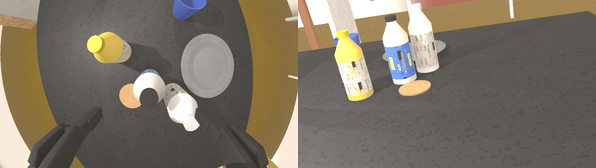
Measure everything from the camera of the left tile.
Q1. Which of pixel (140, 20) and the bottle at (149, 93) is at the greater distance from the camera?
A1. Pixel (140, 20) sits farther back.

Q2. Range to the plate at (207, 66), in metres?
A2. Maybe 0.330 m.

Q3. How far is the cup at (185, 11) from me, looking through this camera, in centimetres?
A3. Roughly 22.2 cm from the viewpoint.

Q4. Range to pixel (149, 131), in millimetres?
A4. That's 388 mm.

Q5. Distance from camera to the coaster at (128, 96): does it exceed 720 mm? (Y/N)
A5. N.

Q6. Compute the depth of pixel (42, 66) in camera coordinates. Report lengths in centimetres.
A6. About 34.1 cm.

